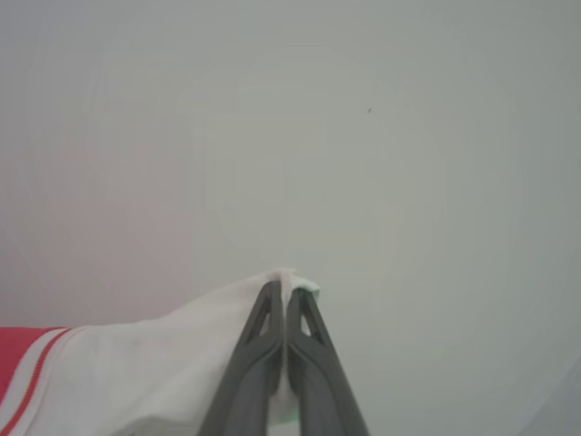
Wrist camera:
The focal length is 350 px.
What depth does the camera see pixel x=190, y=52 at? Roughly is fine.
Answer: 24 centimetres
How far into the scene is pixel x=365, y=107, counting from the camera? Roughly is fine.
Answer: 27 centimetres
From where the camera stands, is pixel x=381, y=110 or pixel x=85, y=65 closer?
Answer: pixel x=85, y=65
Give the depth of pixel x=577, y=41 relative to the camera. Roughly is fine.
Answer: 28 centimetres
